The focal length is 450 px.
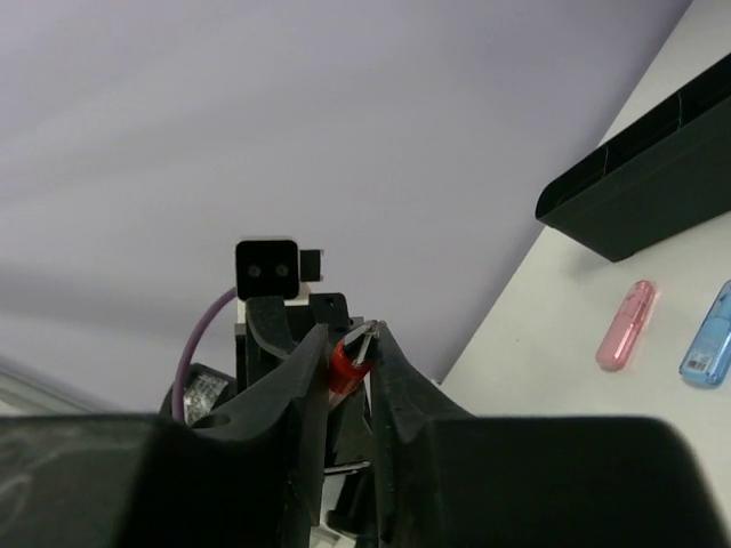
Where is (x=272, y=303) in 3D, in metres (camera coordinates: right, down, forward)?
(-0.055, 0.015, 0.261)

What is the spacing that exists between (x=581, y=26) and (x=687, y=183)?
14.52 inches

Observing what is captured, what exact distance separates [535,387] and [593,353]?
7.9 centimetres

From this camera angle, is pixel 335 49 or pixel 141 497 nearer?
pixel 141 497

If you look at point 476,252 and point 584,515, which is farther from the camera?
point 476,252

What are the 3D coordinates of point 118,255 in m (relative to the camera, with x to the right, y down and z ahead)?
(-0.345, -0.031, 0.619)

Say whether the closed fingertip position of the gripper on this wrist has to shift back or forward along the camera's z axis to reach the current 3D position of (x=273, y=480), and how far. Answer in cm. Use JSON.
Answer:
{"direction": "back", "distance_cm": 9.3}

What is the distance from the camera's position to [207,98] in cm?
58.9

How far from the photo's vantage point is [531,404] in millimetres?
473

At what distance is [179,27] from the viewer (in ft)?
1.860

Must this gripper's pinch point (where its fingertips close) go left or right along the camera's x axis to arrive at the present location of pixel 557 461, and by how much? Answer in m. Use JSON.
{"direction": "right", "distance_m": 0.019}

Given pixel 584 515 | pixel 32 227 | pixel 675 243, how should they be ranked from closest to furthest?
pixel 584 515 < pixel 675 243 < pixel 32 227

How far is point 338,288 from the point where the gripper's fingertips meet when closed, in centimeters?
51.7

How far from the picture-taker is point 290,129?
0.611 metres

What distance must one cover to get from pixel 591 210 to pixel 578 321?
123 mm

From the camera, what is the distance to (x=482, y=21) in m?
0.603

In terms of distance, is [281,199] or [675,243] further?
[281,199]

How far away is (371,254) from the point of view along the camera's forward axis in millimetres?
659

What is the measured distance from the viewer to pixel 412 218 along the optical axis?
65.2 centimetres

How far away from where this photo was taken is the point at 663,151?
34.6 centimetres

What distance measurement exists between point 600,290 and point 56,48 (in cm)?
70.4

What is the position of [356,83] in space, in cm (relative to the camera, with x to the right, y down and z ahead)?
(-1.4, -26.1, 60.6)

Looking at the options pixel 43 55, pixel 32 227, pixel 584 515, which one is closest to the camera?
pixel 584 515

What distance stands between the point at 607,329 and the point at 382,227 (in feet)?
1.074

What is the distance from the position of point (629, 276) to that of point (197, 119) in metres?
0.548

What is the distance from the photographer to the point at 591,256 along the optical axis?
20.18 inches

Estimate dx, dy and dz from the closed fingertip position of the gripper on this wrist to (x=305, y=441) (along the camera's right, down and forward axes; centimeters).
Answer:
(-0.6, 1.0, -7.0)
